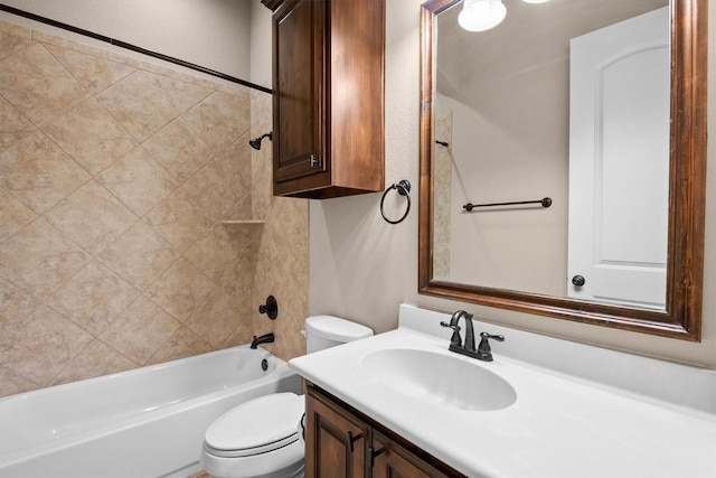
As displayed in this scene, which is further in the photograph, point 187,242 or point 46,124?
point 187,242

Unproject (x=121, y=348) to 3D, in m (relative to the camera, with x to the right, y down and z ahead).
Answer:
(-1.41, 0.65, 2.01)

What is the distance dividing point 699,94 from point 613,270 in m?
0.43

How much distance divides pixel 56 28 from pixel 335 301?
2045 mm

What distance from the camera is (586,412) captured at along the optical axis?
2.33 ft

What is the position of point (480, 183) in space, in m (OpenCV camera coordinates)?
(0.43, -0.20, 1.18)

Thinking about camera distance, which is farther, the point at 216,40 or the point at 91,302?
the point at 216,40

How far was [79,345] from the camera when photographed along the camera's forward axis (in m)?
1.88

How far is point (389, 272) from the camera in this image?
4.67 ft

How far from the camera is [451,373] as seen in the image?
1.03 metres

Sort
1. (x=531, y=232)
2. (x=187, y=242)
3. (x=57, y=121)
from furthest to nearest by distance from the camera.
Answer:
1. (x=187, y=242)
2. (x=57, y=121)
3. (x=531, y=232)

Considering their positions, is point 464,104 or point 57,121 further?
point 57,121

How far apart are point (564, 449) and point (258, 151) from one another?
2.33 m

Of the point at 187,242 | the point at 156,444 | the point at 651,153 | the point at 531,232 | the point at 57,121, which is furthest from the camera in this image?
the point at 187,242

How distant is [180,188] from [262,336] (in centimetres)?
111

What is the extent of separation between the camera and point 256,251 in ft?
8.09

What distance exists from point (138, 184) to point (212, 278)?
2.43 feet

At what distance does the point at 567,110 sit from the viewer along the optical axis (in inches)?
38.2

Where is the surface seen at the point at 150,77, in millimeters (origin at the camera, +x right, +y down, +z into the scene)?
(-1267, -984, 2059)

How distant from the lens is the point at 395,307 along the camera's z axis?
1.40 metres

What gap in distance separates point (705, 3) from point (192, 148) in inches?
93.6

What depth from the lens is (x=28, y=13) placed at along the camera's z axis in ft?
5.08

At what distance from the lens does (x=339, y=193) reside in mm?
1567
